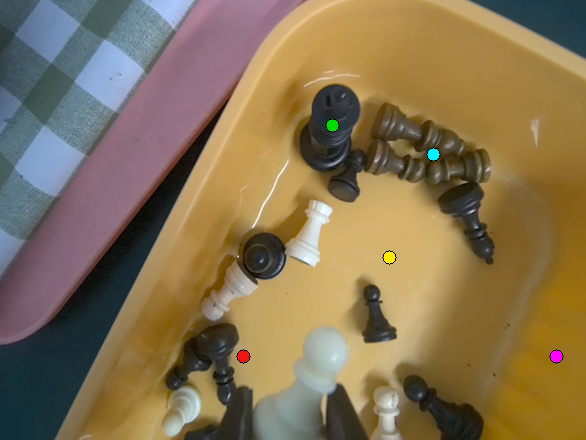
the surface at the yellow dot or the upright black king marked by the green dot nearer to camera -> The upright black king marked by the green dot.
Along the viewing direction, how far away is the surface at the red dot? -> 164mm.
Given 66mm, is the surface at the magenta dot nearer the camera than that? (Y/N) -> N.
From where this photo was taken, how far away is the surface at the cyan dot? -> 166mm.
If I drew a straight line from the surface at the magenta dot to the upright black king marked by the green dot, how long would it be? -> 127mm.
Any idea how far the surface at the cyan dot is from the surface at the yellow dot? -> 51mm.
